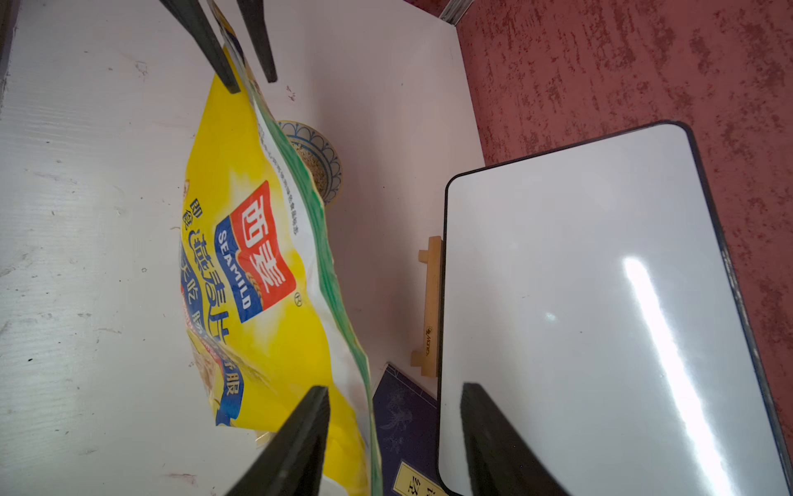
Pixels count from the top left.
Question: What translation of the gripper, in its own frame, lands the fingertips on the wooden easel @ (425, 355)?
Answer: 4.4 cm right, 21.3 cm down, 21.6 cm forward

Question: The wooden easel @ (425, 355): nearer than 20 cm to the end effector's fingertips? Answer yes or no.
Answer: No

